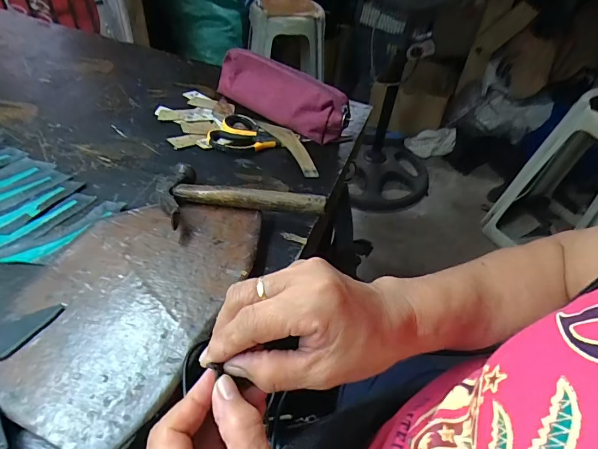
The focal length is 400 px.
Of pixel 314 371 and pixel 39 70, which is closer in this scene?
pixel 314 371

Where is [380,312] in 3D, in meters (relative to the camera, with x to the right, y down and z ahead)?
(0.048, 0.052, 0.236)

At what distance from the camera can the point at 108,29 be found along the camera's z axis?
2254 mm

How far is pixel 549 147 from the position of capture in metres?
1.208

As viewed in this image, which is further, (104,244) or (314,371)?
(104,244)

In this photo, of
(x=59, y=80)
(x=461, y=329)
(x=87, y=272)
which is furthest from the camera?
(x=59, y=80)

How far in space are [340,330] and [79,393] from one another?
0.216m

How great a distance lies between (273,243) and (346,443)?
206mm

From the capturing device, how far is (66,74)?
2.207 ft

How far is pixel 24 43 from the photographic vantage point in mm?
727

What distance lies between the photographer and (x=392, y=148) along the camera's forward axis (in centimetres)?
174.2

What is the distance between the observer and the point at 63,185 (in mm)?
480

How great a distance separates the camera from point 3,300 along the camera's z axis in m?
0.371

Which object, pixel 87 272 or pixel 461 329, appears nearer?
pixel 461 329

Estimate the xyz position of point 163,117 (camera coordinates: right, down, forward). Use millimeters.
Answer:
(-204, -161, 601)

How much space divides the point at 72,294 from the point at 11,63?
54.7 centimetres

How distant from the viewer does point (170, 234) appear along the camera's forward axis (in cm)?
41.3

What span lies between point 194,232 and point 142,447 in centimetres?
20.0

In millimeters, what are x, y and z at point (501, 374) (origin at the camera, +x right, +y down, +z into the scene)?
(107, 80, 211)

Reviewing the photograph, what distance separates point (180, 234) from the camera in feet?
1.356

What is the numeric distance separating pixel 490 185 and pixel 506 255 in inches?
56.51

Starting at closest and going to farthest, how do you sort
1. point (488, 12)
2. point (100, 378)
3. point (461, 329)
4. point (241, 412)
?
point (241, 412) → point (461, 329) → point (100, 378) → point (488, 12)

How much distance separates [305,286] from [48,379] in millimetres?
228
